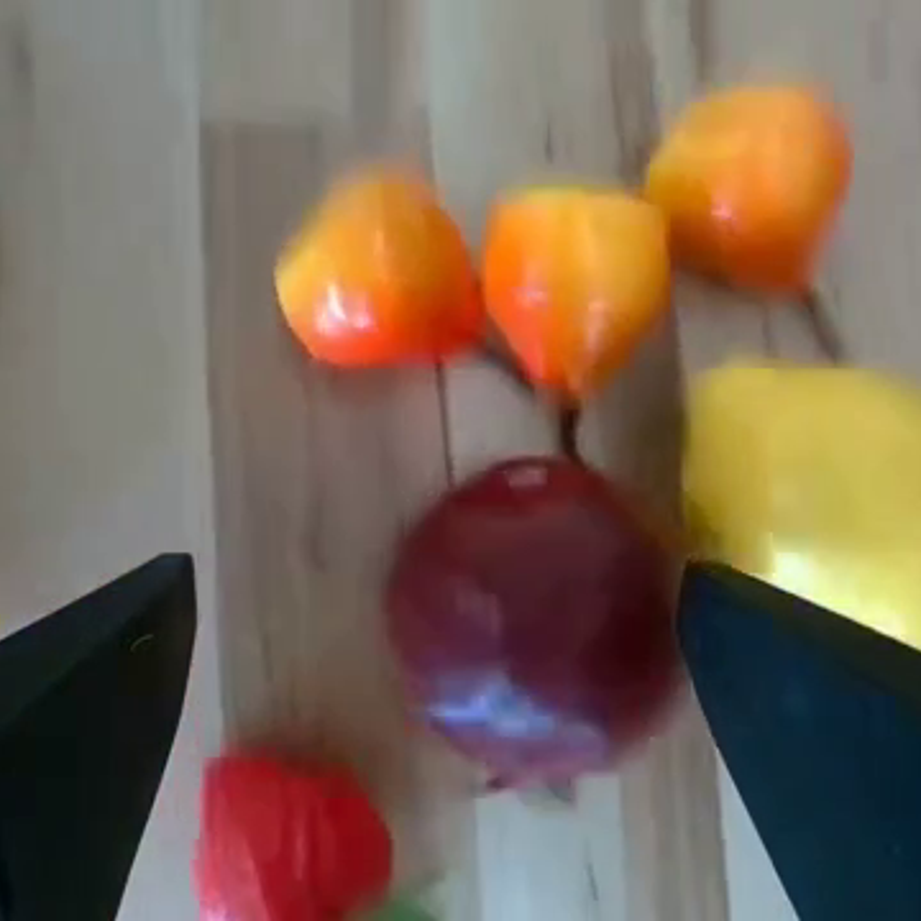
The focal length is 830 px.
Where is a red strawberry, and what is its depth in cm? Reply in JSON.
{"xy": [292, 832], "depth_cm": 12.7}
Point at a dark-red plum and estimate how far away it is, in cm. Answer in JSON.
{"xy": [538, 615], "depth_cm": 11.1}
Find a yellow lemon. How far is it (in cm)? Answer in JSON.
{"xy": [850, 512], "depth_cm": 11.5}
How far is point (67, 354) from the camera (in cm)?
15.3
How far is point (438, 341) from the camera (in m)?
0.14
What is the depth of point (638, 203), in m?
0.13
